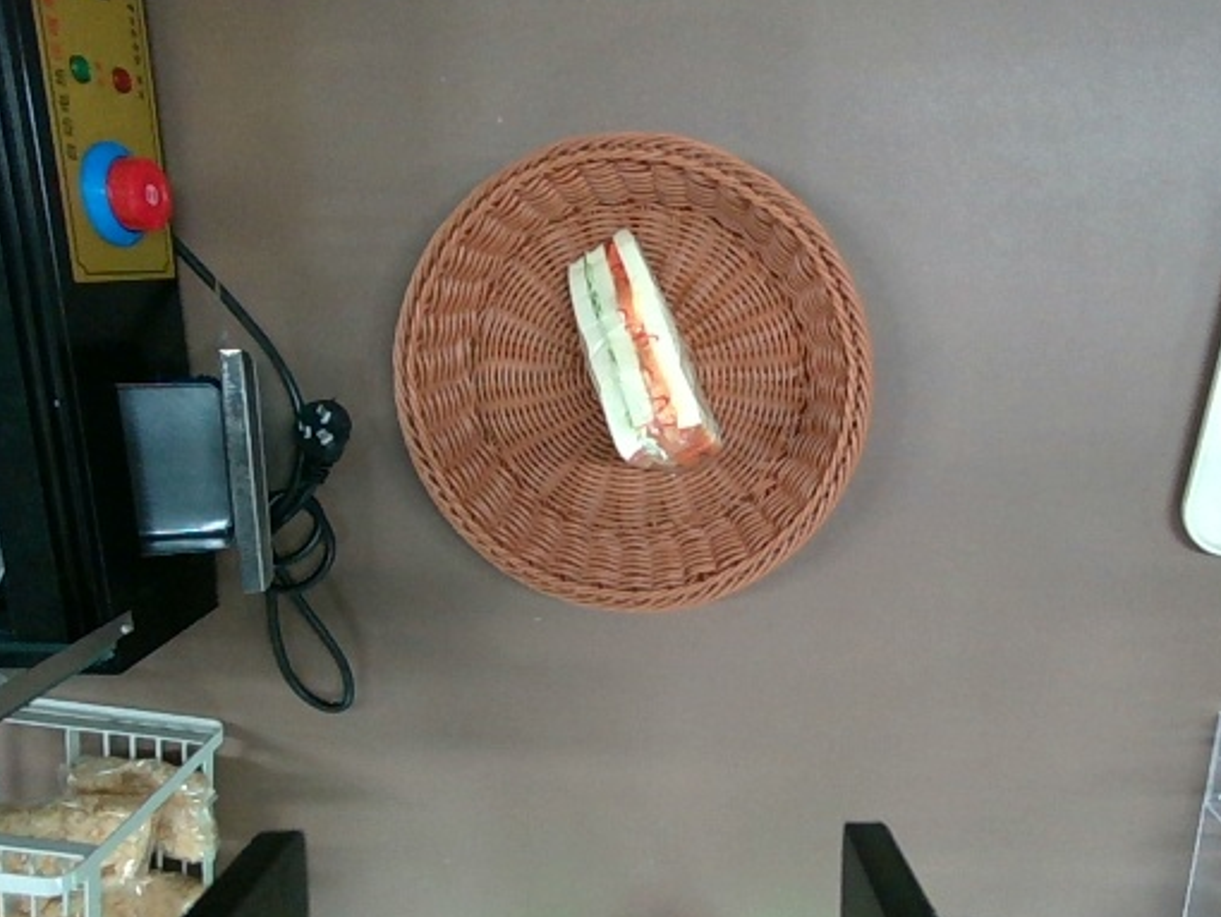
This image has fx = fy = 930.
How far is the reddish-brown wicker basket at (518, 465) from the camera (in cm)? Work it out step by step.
Real size: about 29.0 cm
Edge pixels: (633, 135), (633, 609)
Apparent size = 609 - 135 = 474 px
Distance from the camera = focal length * real size / apparent size = 930 * 29.0 / 474 = 56.9 cm
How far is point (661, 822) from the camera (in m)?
0.690
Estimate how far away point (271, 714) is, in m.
0.681
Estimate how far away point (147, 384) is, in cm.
54.7
